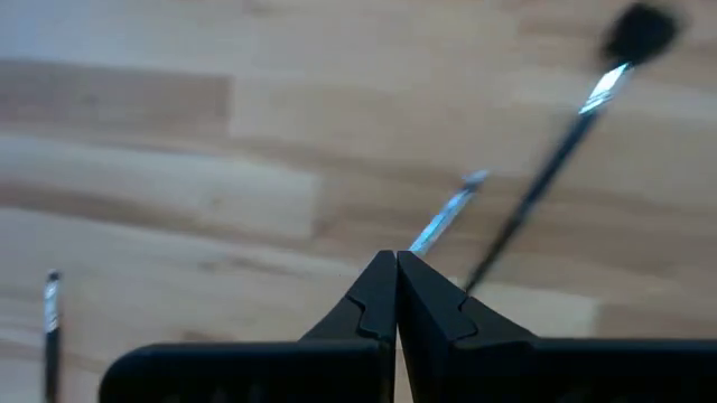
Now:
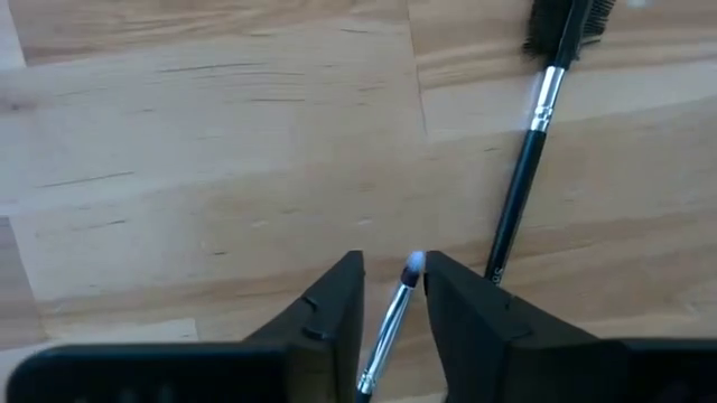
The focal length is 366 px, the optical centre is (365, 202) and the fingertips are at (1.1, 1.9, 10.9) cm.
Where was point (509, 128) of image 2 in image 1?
[571, 103]
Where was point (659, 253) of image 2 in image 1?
[663, 229]
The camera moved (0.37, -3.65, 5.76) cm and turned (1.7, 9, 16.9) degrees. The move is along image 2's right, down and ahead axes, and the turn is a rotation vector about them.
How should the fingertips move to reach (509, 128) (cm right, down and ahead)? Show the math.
Same point in image 1: (571, 103)
Lens distortion: small
Corrected for the turn = (571, 103) rotated by (-1.7, -9, -16.9) degrees = (468, 77)
Disparity in y = 77 - 128 = -51 px
Pixels from centre = 77 - 202 = -125 px
Depth = (focal length × move down - pixels from centre × move ahead) / disparity = (366 × (-3.65) - (-125) × 5.76) / (-51) = (-1335.9 - (-720)) / (-51) = -615.9 / (-51) = 12.1 cm
Right of the camera = (x - centre x) × depth / focal length = (509 - 365) × 12.1 / 366 = 4.8 cm
Down from the camera = (y - centre y) × depth / focal length = (128 - 202) × 12.1 / 366 = -2.4 cm
From the fingertips = (right, down, depth) - fingertips = (4.8, -2.4, 12.1) - (1.1, 1.9, 10.9) = (3.7, -4.3, 1.2) cm
Would the fingertips close on that exact spot? no
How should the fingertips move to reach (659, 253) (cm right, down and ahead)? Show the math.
Same point in image 1: (663, 229)
Lens distortion: small
Corrected for the turn = (663, 229) rotated by (-1.7, -9, -16.9) degrees = (575, 166)
Disparity in y = 166 - 253 = -87 px
Pixels from centre = 166 - 202 = -36 px
Depth = (focal length × move down - pixels from centre × move ahead) / disparity = (366 × (-3.65) - (-36) × 5.76) / (-87) = (-1335.9 - (-207.36)) / (-87) = -1128.54 / (-87) = 13.0 cm
Right of the camera ≈ 10.6 cm
Down from the camera ≈ 1.8 cm
From the fingertips = (right, down, depth) - fingertips = (10.6, 1.8, 13.0) - (1.1, 1.9, 10.9) = (9.5, -0.1, 2.1) cm
Would the fingertips close on that exact spot? no
